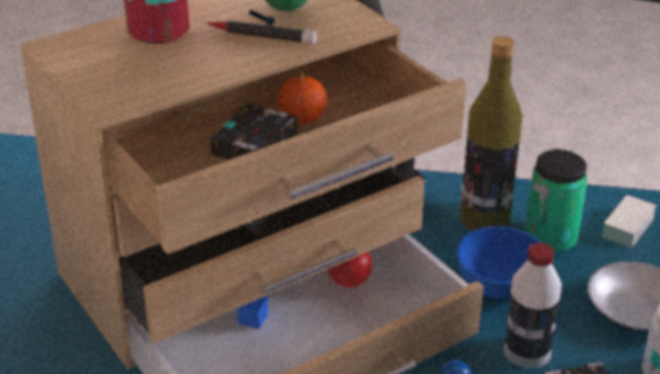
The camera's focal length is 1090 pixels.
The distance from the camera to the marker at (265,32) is 1.34 meters.
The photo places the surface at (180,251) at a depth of 1.43 meters.
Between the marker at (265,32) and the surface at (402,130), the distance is 0.22 meters.
